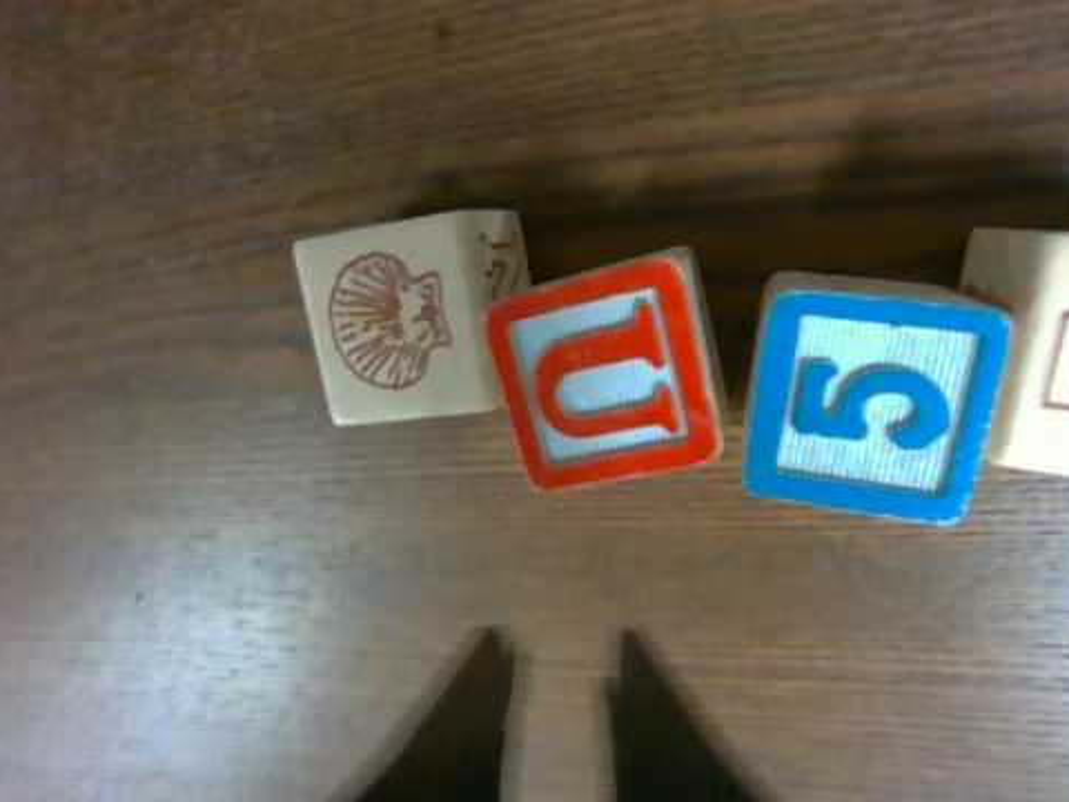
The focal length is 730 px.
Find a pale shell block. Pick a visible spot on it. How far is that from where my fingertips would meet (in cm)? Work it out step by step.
Where the fingertips would meet: pixel (555, 663), depth ≈ 9.5 cm
Pale shell block: pixel (401, 279), depth ≈ 11.2 cm
Ahead = object depth − fingertip depth = 11.2 − 9.5 = 1.7 cm
Right of the fingertips ≈ -2.4 cm
Down from the fingertips ≈ -5.3 cm
Straight-line distance = √(ahead² + right² + down²) = √(1.7² + (-2.4)² + (-5.3)²) = 6.1 cm
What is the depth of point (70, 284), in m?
0.160
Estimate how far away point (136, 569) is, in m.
0.176
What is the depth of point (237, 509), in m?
0.164
